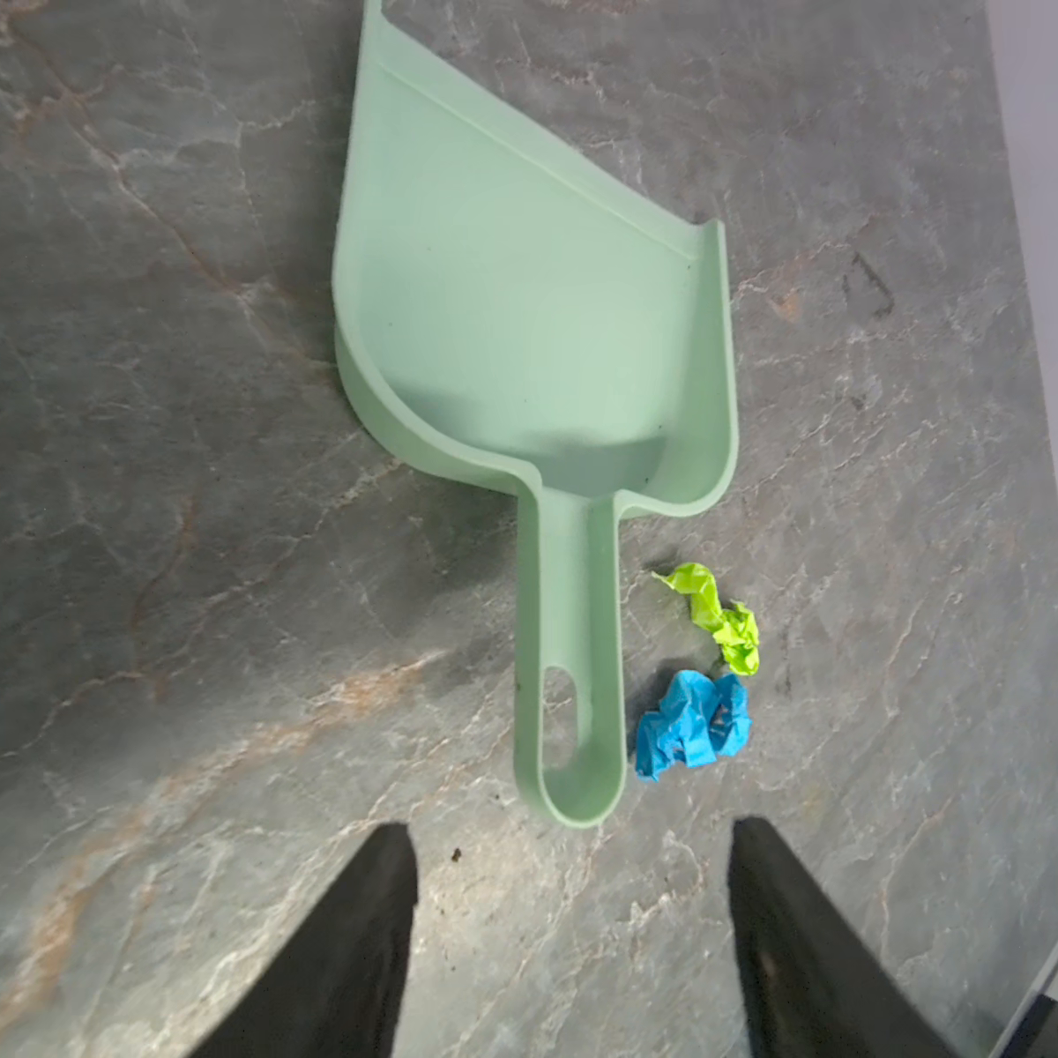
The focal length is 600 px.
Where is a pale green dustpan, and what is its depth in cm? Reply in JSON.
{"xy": [530, 302], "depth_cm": 19.9}
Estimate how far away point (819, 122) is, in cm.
30.5
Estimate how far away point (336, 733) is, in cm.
15.7
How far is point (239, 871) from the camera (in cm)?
14.3
